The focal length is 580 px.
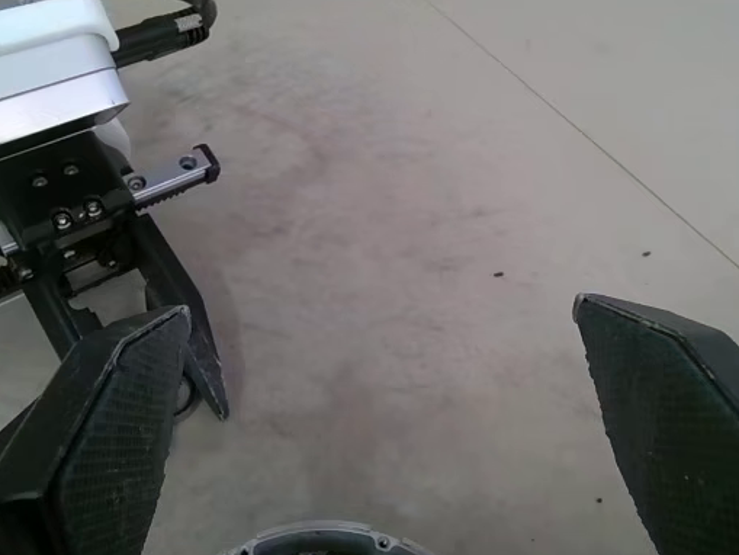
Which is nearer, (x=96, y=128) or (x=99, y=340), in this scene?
(x=99, y=340)

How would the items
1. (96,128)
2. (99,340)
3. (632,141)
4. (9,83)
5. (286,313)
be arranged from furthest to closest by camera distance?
(632,141) → (286,313) → (96,128) → (9,83) → (99,340)

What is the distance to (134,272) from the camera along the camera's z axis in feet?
0.76

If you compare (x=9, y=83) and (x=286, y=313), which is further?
(x=286, y=313)

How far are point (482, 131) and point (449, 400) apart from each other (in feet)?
0.55

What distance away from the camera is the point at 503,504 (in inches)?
7.21

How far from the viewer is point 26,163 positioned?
16.2cm

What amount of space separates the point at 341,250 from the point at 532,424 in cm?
10.6

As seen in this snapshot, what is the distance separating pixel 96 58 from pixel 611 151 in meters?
0.26

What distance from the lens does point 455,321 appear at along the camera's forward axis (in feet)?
0.76

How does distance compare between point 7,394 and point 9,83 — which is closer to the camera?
point 9,83

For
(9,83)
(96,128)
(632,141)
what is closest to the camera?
(9,83)

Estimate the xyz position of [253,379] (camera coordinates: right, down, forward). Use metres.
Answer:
(-0.042, 0.037, 0.206)

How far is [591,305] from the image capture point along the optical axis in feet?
0.32

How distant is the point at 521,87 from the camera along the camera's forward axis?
1.131ft

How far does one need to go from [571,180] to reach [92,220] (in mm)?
227

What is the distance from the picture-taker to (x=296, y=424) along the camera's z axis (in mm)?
196

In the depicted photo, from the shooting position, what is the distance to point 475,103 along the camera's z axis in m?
0.33

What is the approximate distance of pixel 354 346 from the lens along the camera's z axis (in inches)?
8.61

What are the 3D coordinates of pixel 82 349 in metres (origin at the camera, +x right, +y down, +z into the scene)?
(-0.037, 0.009, 0.072)

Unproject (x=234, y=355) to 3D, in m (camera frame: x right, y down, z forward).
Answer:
(-0.050, 0.029, 0.212)

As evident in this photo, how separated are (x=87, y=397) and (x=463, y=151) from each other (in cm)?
26.8

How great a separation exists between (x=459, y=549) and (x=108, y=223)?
5.81 inches
